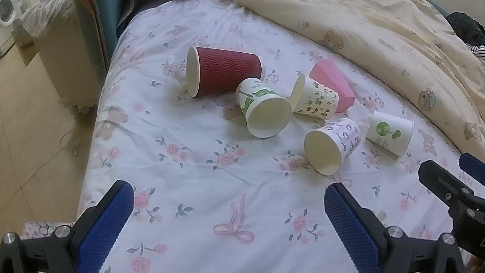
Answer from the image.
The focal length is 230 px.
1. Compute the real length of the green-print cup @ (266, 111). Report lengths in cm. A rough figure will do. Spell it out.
nine centimetres
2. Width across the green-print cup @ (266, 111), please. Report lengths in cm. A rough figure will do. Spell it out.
six centimetres
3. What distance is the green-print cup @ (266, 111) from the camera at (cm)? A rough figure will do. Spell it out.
thirty-one centimetres
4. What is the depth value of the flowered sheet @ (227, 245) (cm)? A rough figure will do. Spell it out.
twenty-two centimetres
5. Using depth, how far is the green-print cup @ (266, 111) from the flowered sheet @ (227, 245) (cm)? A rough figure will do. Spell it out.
eighteen centimetres
